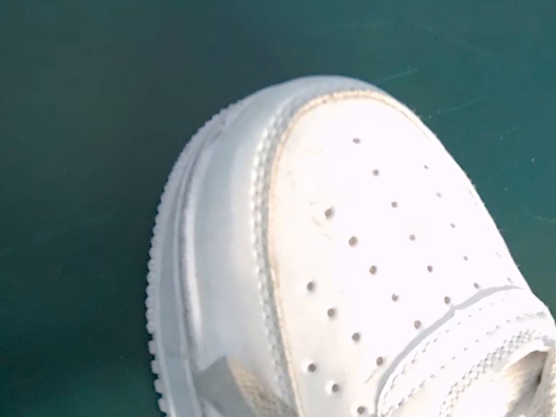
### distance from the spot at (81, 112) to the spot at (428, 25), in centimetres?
My estimate is 11.9 centimetres.

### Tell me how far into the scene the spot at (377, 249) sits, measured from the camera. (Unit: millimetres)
Close to 123 millimetres.

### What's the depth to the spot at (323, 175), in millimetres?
That's 129 millimetres.

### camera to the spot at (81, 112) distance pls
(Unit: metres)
I'd estimate 0.167 metres.

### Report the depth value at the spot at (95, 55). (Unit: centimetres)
It's roughly 17.1 centimetres from the lens.

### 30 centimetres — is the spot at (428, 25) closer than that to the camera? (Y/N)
Y

